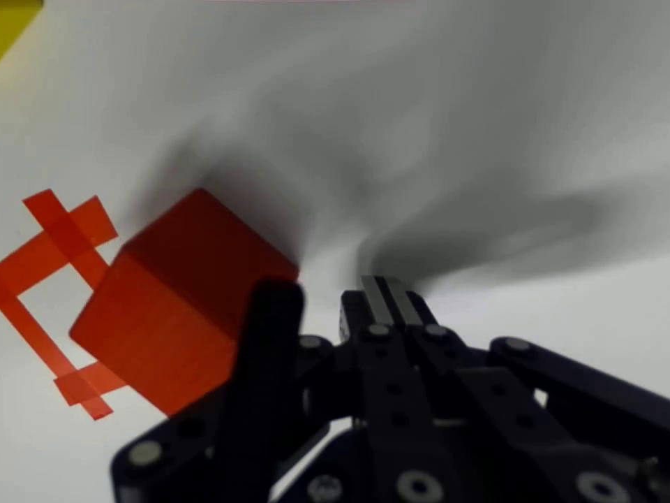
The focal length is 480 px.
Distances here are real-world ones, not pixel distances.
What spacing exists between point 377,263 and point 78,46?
0.423 ft

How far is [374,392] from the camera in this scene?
9.5 cm

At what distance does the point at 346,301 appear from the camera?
154 millimetres

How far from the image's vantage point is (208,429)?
9.2cm

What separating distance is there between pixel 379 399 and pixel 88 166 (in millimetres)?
150

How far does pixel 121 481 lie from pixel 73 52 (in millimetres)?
147

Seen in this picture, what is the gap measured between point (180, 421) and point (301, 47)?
0.11m

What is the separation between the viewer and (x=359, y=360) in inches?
4.24

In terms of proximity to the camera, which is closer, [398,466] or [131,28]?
[398,466]

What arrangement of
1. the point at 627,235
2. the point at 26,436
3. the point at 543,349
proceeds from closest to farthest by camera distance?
the point at 543,349 < the point at 627,235 < the point at 26,436

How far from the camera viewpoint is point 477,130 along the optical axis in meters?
0.14

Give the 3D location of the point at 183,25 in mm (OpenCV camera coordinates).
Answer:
(-48, -72, 147)

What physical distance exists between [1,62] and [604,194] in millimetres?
210

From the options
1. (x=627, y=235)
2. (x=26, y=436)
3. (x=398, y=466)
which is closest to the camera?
(x=398, y=466)

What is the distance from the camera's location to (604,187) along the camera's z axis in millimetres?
145

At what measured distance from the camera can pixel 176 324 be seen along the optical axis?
13.8cm

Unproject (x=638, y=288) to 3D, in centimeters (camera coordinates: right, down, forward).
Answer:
(9.2, 1.1, 15.7)

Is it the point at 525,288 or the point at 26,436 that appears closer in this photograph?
the point at 525,288

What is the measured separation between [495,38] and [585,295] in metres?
0.09

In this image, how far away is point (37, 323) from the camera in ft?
0.75

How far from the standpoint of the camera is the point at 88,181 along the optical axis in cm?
18.2

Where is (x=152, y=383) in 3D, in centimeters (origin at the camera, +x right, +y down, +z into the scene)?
(-6.0, 4.4, 15.3)

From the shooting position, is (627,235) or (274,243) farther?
(274,243)
